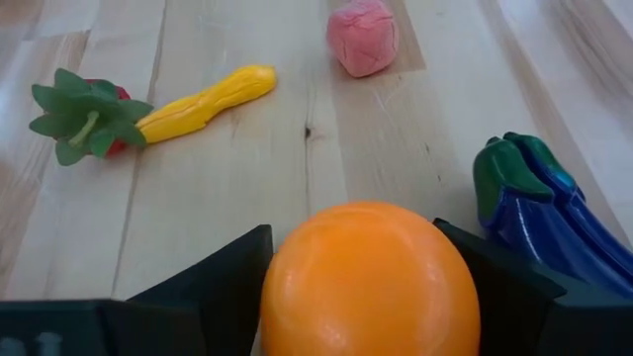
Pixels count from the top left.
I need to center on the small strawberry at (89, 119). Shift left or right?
Confirmed: left.
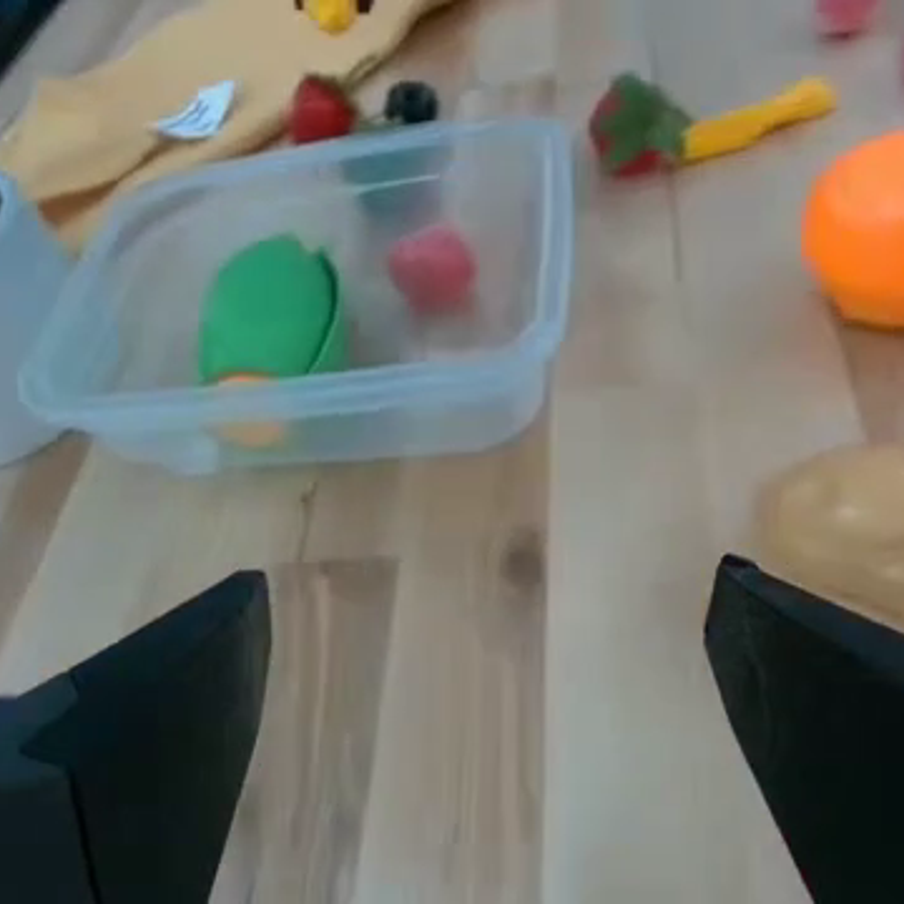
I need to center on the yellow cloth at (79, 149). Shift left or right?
Confirmed: left.
